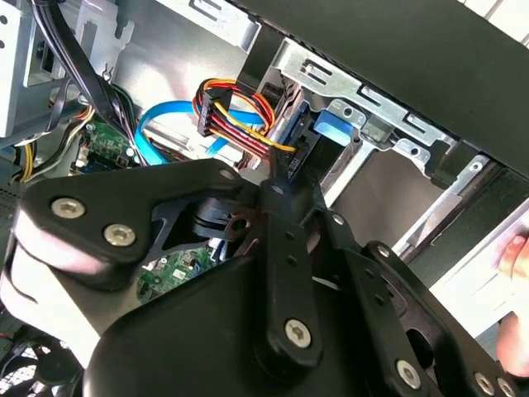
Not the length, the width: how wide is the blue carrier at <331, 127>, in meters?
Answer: 0.010 m
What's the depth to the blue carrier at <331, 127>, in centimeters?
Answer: 14.0 cm
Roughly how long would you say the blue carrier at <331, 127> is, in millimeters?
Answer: 16 mm
